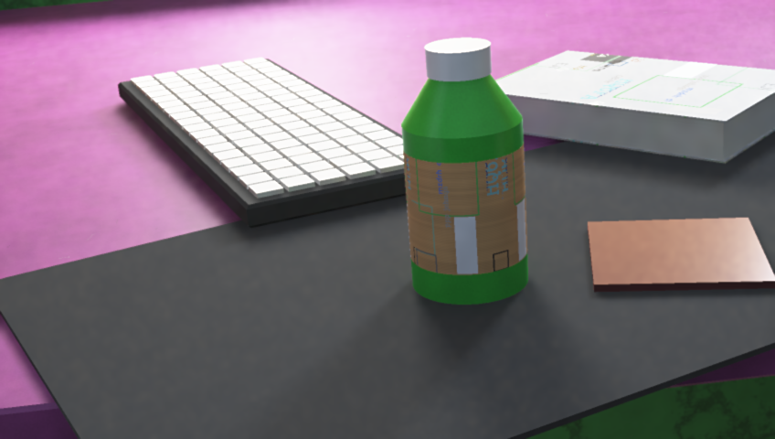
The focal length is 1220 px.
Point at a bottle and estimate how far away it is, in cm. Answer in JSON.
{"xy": [464, 180], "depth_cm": 54.9}
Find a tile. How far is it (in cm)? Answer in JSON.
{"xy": [677, 255], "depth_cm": 59.7}
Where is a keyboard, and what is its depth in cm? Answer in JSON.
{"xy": [270, 139], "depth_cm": 79.3}
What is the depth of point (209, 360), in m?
0.535
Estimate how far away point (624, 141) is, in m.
0.775
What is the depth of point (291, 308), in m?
0.581
